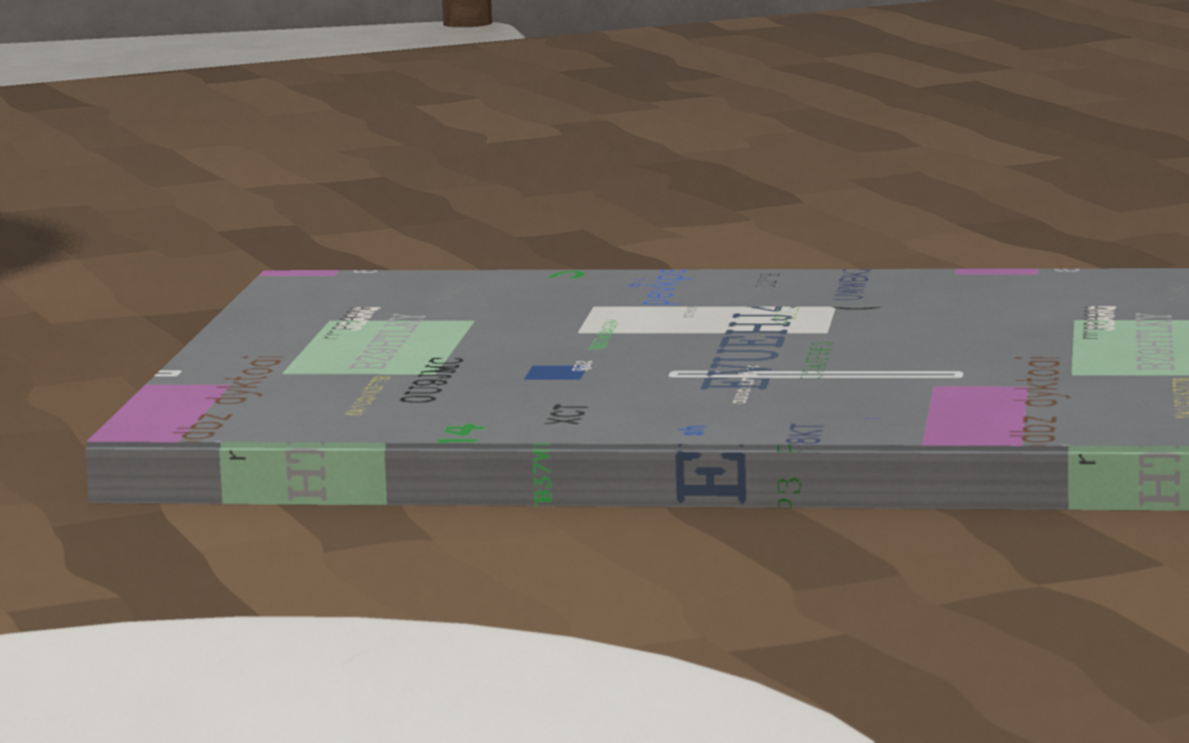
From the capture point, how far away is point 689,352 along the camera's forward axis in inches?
25.44

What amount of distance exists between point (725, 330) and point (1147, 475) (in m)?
0.109

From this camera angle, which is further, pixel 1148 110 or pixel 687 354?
pixel 1148 110

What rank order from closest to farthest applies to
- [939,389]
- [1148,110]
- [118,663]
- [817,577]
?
[118,663] < [817,577] < [939,389] < [1148,110]

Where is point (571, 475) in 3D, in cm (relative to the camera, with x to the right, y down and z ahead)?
(-0.4, 1.7, 58.9)

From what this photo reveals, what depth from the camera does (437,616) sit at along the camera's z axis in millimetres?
536

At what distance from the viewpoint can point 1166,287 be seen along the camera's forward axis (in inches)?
26.94

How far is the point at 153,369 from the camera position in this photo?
27.17 inches

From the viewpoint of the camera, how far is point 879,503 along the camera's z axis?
583 millimetres

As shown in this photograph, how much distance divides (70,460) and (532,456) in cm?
8.8

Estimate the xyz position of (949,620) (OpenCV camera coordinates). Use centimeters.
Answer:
(5.0, 3.5, 52.6)

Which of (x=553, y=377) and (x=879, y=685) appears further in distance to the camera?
(x=553, y=377)

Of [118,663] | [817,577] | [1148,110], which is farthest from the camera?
[1148,110]

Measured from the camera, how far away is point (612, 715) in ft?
1.474

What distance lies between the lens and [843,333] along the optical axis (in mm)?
656

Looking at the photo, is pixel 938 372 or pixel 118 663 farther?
pixel 938 372

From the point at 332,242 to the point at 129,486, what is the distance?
0.205 metres

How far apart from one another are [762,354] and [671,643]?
0.430 feet

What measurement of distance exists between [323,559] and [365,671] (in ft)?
0.325

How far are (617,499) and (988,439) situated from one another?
0.060 m

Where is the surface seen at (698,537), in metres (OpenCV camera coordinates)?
(0.016, 0.026, 0.571)

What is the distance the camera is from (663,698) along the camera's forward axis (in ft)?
1.475

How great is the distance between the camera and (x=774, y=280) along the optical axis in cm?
70.1
